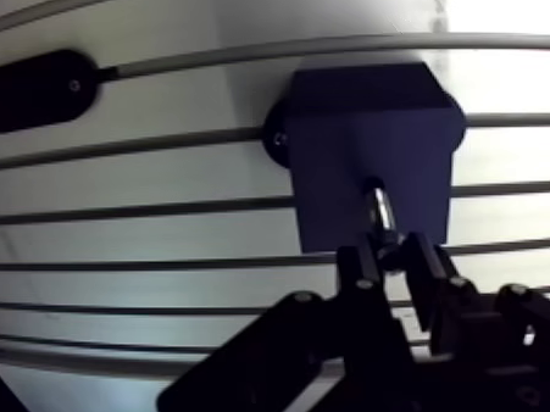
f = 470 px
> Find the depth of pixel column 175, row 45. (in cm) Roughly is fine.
25 centimetres
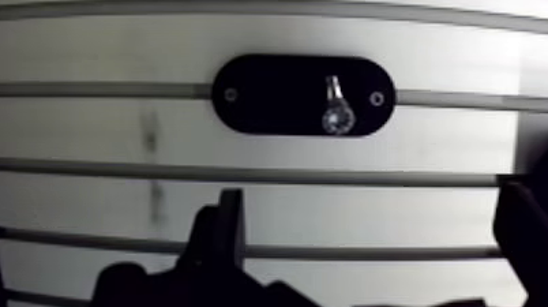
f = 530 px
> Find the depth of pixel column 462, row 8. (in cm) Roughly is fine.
29 centimetres
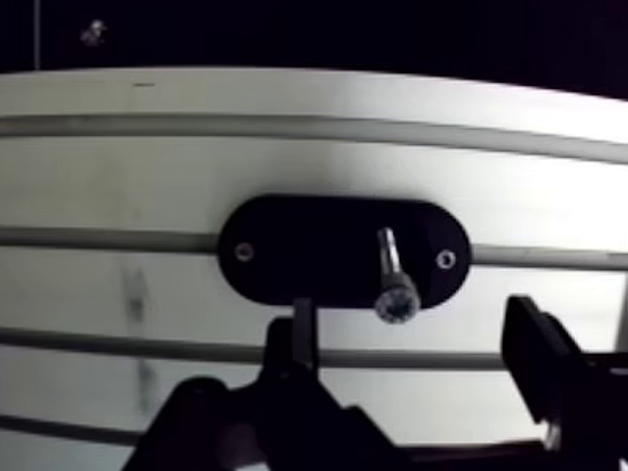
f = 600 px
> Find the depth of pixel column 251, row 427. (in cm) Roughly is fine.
12 centimetres
